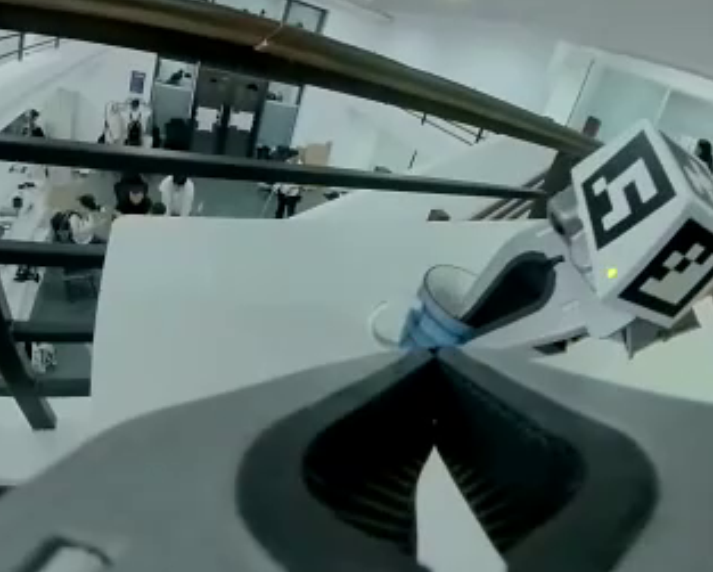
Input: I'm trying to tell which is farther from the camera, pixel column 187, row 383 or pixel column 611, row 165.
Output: Farther: pixel column 187, row 383
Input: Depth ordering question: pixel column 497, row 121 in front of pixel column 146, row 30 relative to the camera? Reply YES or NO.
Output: NO
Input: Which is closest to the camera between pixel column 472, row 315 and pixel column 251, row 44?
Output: It's pixel column 472, row 315.
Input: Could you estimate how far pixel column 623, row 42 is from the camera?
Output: 241.1 centimeters or so.
